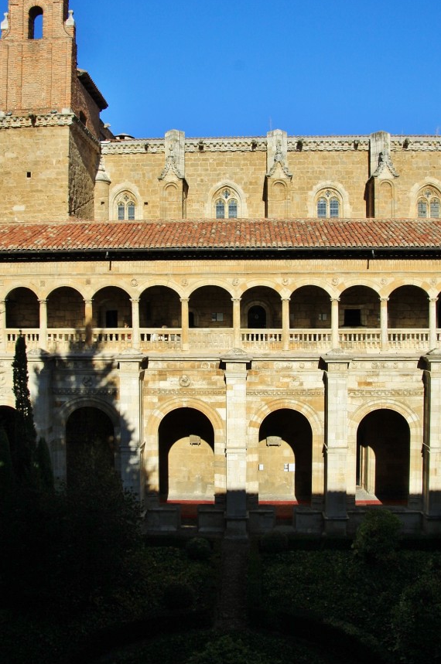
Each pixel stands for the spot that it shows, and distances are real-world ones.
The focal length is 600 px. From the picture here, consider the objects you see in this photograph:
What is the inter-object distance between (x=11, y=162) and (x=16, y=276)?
703cm

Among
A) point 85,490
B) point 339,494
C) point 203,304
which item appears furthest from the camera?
point 203,304

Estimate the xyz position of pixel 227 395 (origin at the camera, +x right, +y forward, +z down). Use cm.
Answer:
(26, 2120, 223)

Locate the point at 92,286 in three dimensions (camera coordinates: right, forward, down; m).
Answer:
(-4.78, 22.47, -1.71)

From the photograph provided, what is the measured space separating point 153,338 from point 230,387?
133 inches

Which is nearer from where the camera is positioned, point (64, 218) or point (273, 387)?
point (273, 387)

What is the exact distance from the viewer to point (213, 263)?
2198 centimetres

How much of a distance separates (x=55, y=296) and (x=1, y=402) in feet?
16.3

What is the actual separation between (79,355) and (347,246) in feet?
34.2

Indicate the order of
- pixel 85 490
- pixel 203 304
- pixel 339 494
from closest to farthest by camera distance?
pixel 85 490 < pixel 339 494 < pixel 203 304

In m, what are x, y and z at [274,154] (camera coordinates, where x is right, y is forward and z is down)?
(2.56, 28.16, -8.43)

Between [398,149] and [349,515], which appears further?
[398,149]

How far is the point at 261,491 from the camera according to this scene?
24818 millimetres

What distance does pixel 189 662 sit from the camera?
11259 mm

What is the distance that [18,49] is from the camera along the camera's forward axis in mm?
27042

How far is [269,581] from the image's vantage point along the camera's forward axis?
55.4 ft

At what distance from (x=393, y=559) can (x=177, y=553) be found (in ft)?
21.5

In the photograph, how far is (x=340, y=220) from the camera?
23957mm

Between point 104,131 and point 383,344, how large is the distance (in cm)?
2081

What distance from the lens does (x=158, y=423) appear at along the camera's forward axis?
2210 cm

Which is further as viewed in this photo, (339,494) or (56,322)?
(56,322)

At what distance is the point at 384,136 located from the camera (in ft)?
91.1

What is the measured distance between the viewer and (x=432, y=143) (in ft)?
93.5
